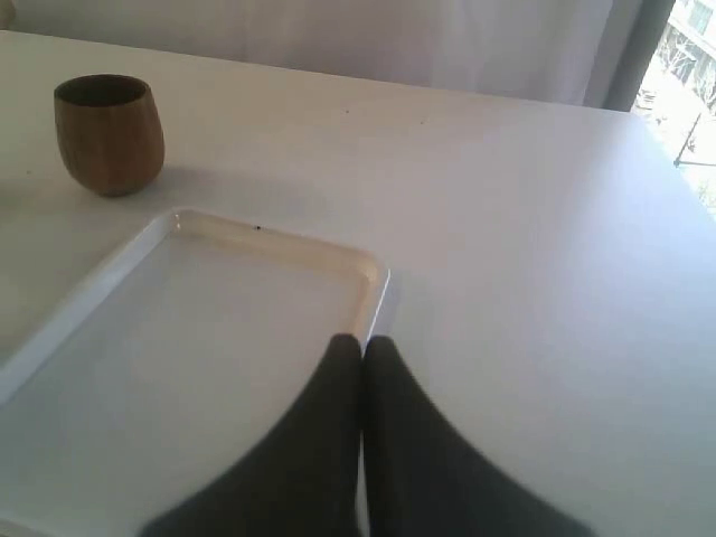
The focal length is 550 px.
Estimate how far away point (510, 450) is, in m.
0.283
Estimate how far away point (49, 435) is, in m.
0.270
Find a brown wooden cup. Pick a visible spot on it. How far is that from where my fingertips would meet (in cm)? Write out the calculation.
Where the fingertips would meet: pixel (363, 397), depth ≈ 12.0 cm
Brown wooden cup: pixel (110, 139), depth ≈ 40.7 cm
Forward = object depth - fingertip depth = 40.7 - 12.0 = 28.7 cm
Right of the fingertips ≈ -18.2 cm
Down from the fingertips ≈ -10.9 cm
Straight-line distance = sqrt(forward^2 + right^2 + down^2) = sqrt(28.7^2 + (-18.2)^2 + (-10.9)^2) = 35.7 cm
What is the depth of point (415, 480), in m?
0.067
